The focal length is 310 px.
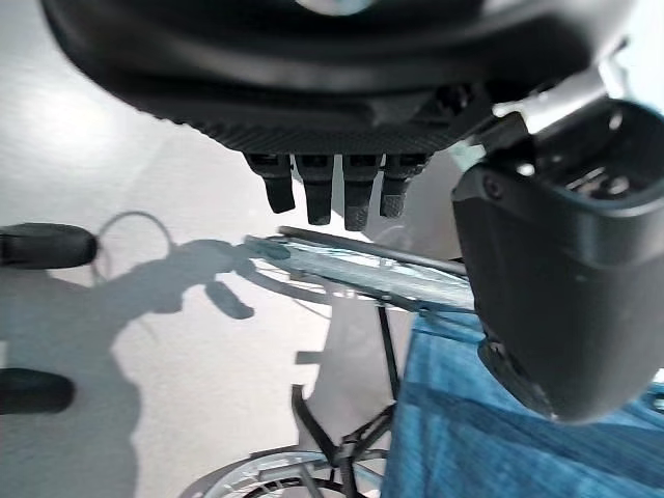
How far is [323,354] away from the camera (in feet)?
2.75

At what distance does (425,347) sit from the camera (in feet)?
1.65

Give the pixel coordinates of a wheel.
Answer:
(353, 266)

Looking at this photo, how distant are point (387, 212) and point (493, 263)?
115 millimetres

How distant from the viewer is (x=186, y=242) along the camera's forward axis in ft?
1.96

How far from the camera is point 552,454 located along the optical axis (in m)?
0.33

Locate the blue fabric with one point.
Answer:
(497,435)

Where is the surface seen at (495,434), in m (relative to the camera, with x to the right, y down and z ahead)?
(0.179, 0.212, 0.379)

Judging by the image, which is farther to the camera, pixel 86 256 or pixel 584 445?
pixel 86 256

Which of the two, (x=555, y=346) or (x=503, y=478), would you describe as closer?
(x=555, y=346)

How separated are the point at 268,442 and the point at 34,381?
49.0 centimetres

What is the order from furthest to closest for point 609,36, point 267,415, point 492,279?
point 267,415
point 492,279
point 609,36

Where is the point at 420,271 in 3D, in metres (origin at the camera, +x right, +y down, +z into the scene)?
(0.093, 0.015, 0.399)

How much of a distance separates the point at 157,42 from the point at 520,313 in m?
0.08

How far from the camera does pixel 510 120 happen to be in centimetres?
5.4

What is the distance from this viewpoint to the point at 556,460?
12.74 inches

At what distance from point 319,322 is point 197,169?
45.1 cm

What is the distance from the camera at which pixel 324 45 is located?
4.4cm

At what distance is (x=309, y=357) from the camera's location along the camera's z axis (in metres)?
0.81
